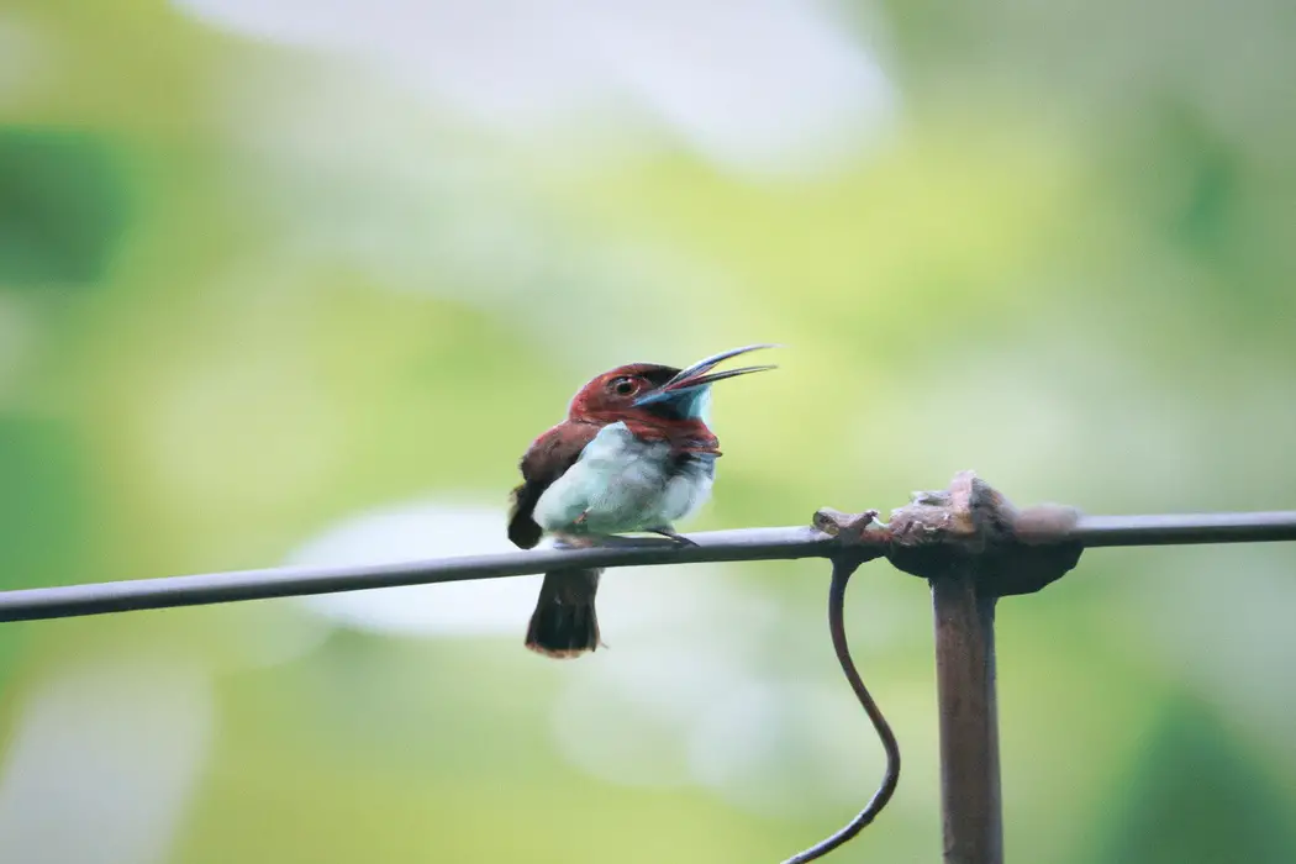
Prompt: Checking: how far is the bird seen at (615,479) from the weathered metal joint seen at (983,540)?
1: 26.6 cm
2: 13.4 cm
Response: 1

Prompt: Determine whether the bird seen at (615,479) is wider than 3.8 cm.
1: No
2: Yes
Response: 2

Prompt: The bird seen at (615,479) — real length?
1: 18.0 cm
2: 37.9 cm
Response: 1

Prompt: So how long's the weathered metal joint?
1: 6.7 cm
2: 3.9 cm
Response: 1

Prompt: Which has the larger depth value, the weathered metal joint or the bird seen at (615,479)?
1: the weathered metal joint
2: the bird
Response: 2

